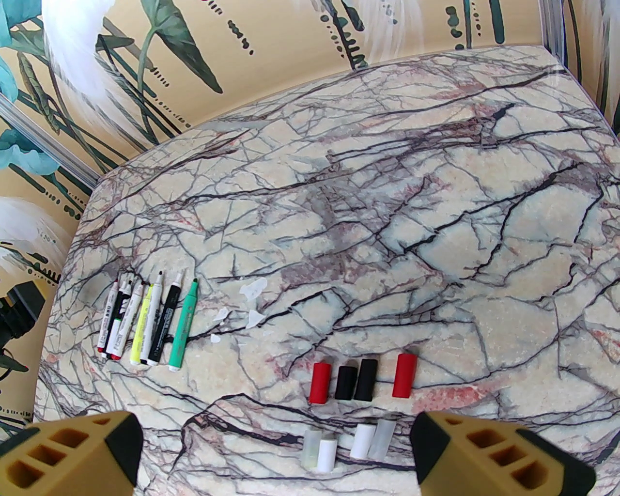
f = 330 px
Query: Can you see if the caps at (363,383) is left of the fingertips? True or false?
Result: False
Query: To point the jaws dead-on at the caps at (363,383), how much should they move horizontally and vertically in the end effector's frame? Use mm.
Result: 68 mm right, 131 mm down
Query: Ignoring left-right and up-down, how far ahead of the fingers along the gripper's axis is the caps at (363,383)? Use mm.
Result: 117 mm
